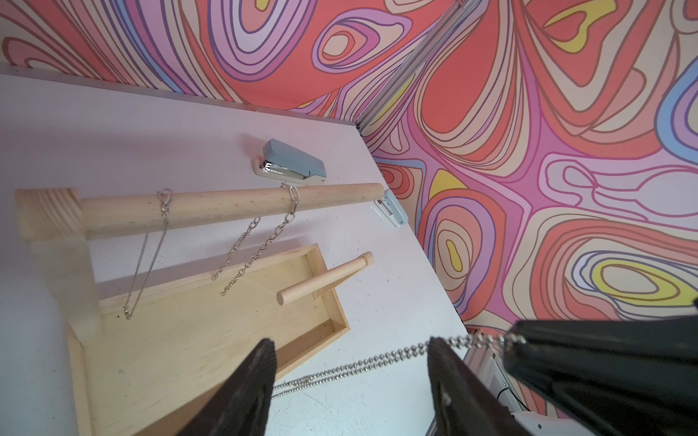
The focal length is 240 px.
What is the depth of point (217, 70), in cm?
47.3
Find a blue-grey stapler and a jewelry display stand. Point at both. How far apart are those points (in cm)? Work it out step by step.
Blue-grey stapler: at (289, 165), depth ≈ 48.2 cm
Jewelry display stand: at (151, 364), depth ≈ 26.6 cm
Gap across the image ≈ 26.3 cm
Depth gap = 48.2 - 26.6 = 21.6 cm
Straight-line distance = √(gap across the image² + depth gap²) = √(26.3² + 21.6²) = 34.0 cm
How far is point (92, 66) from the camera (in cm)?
37.1
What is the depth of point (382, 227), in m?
0.66
